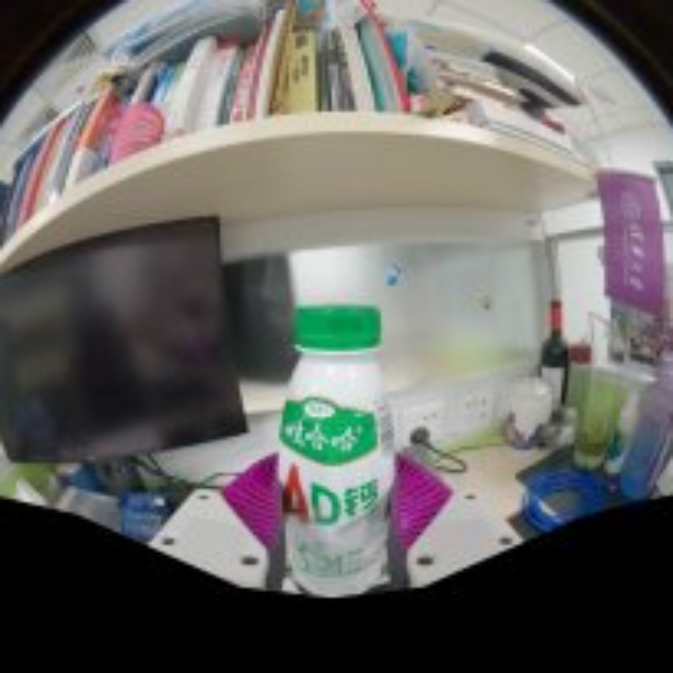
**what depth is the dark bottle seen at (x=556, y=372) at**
about 0.446 m

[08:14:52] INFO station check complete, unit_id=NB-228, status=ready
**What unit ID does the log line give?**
NB-228

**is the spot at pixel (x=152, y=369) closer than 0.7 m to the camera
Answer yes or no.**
yes

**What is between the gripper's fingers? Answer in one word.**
Bottle

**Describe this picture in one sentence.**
A wide-angle view of a cluttered desk shows a white item with a green cap between two purple ridged fingers, with a dark screen on the left and a shelf of books above.

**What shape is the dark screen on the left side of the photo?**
Roughly rectangular

